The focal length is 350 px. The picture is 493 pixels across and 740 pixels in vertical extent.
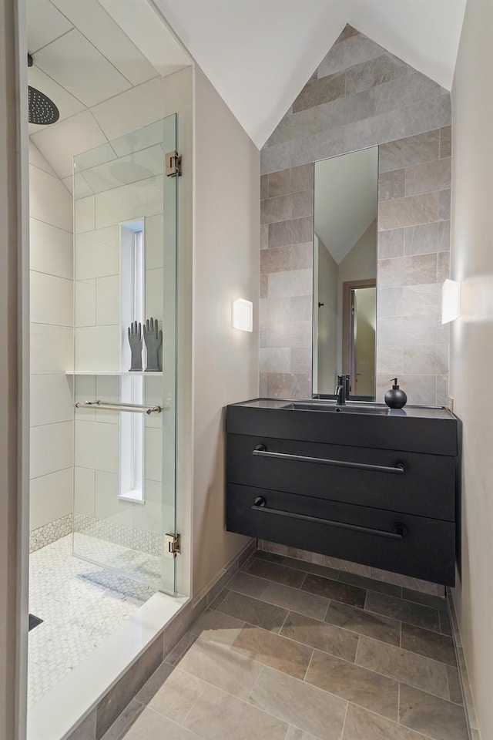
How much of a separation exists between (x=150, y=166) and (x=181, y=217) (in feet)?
1.02

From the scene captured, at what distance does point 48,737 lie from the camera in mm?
953

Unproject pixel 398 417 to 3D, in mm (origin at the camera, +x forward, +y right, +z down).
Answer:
(1522, 657, 205)

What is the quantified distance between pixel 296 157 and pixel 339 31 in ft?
2.23

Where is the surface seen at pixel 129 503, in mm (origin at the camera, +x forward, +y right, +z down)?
(1752, -580, 664)

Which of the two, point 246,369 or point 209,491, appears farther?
point 246,369

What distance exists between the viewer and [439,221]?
1.86 m

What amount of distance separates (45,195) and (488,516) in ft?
9.03

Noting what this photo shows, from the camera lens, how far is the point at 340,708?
47.7 inches

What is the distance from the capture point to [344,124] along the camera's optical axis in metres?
2.08

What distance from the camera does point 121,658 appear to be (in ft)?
4.04

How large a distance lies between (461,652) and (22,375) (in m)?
1.87

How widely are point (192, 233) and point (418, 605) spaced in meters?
2.07

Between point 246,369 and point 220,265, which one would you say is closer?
point 220,265

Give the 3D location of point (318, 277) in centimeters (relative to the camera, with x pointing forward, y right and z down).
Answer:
(220, 45, -58)

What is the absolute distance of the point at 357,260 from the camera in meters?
2.08

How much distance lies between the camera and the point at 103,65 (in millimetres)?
1640

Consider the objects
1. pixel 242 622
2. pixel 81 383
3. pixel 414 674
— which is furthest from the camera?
pixel 81 383

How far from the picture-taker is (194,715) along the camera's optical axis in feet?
3.87

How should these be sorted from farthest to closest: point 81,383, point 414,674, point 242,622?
point 81,383 > point 242,622 > point 414,674

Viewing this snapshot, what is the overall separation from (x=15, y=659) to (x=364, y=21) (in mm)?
3025

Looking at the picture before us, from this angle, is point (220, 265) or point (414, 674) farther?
point (220, 265)

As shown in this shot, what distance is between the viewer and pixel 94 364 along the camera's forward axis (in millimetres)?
1914
